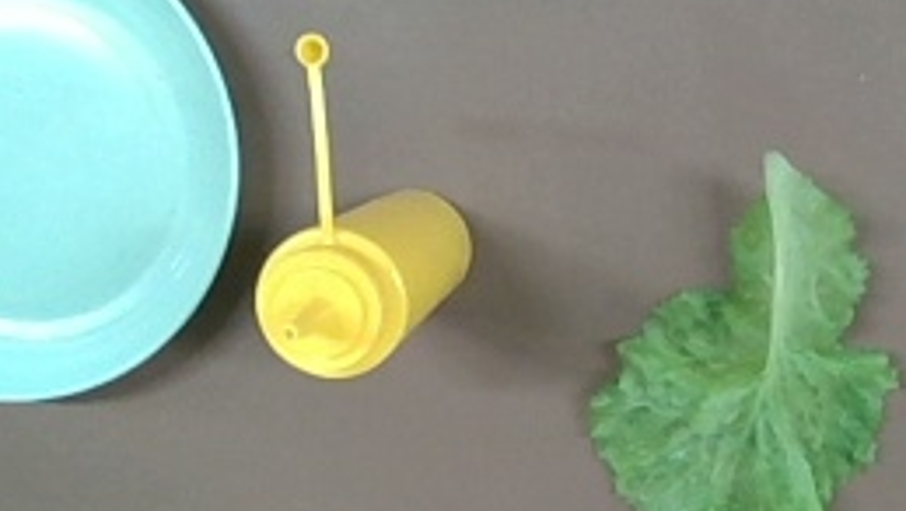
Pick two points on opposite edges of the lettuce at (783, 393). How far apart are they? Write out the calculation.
Physical span ≈ 10.7 cm
Opposite edges: (668, 302), (868, 461)
Apparent span = √((868 − 668)² + (461 − 302)²) = 256 px
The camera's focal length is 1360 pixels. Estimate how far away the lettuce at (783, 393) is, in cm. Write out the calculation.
Distance = focal length × physical span / apparent span = 1360 × 10.7 / 256 = 56.8 cm
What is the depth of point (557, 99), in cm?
54.7
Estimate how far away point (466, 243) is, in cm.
54.4
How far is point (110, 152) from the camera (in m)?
0.550
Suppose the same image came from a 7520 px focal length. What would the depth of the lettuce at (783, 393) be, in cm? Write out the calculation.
Distance = focal length × physical span / apparent span = 7520 × 10.7 / 256 = 314.3 cm
